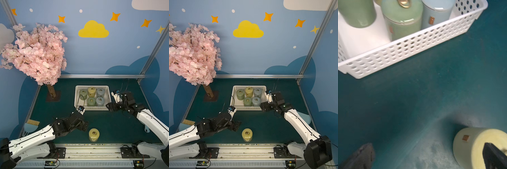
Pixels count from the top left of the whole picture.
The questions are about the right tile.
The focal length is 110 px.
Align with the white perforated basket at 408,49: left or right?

left

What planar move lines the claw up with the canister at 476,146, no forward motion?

6.8 cm right; 6.4 cm down

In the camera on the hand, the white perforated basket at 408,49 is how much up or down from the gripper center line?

3.3 cm up

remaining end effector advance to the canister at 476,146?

~4.5 cm

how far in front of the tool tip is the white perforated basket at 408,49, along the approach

~18.5 cm

